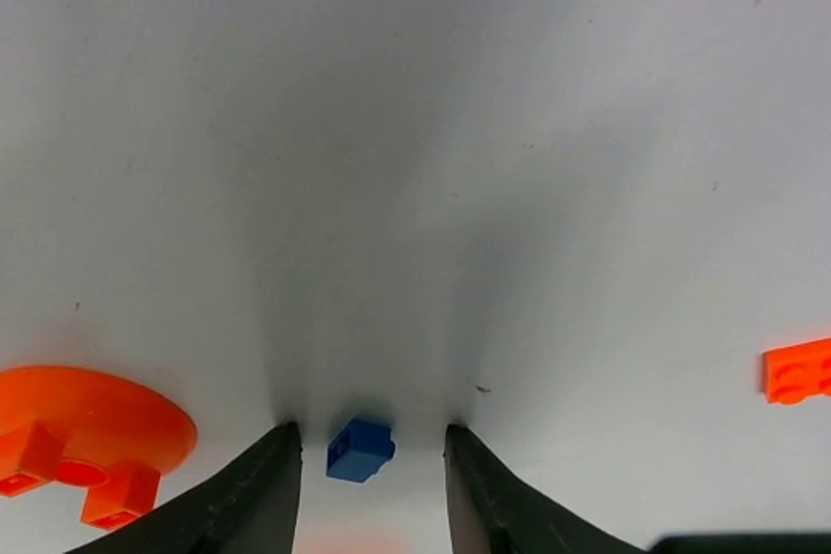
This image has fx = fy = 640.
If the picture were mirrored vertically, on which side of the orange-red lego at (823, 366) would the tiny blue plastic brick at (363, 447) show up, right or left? left
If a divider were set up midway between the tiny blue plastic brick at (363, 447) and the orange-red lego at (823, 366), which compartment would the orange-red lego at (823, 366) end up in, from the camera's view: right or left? right
